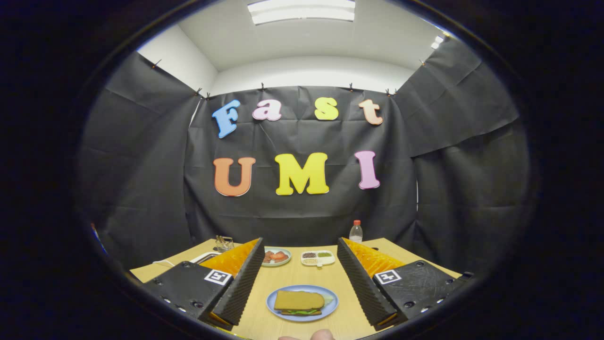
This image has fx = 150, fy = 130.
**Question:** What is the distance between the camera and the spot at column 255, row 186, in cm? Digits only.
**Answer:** 97.5

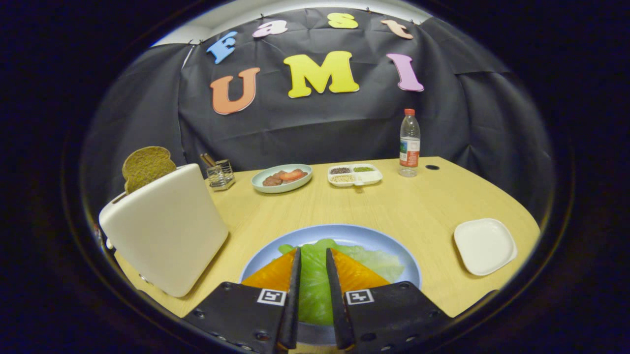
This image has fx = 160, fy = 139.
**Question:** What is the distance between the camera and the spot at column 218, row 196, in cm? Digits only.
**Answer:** 47.9

